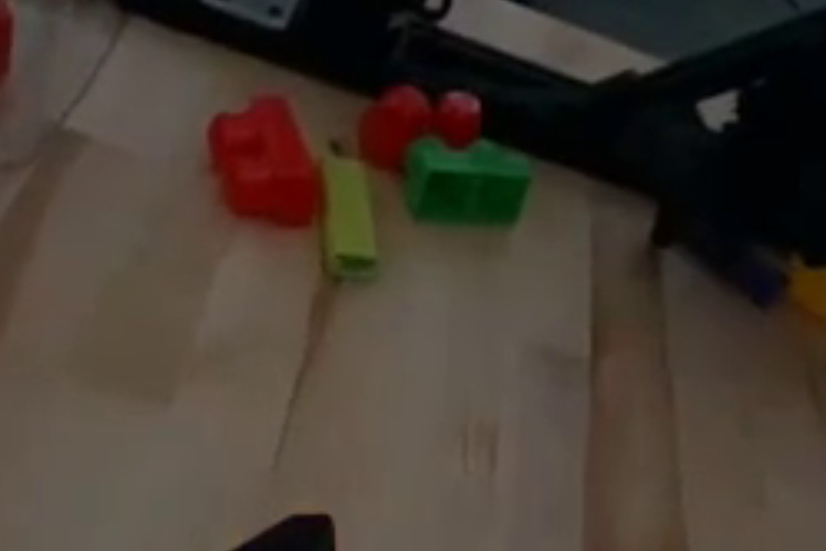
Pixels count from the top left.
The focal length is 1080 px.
After a top-bottom mirror of this image, would the red block @ column 260, row 147 sit in the left or right half?
[A] left
[B] right
-> [A]
If the red block @ column 260, row 147 and the chunky green block @ column 466, row 184 exchange spots in this image, where does the chunky green block @ column 466, row 184 sit relative to the red block @ column 260, row 147, left or right?
[A] left
[B] right
-> [A]
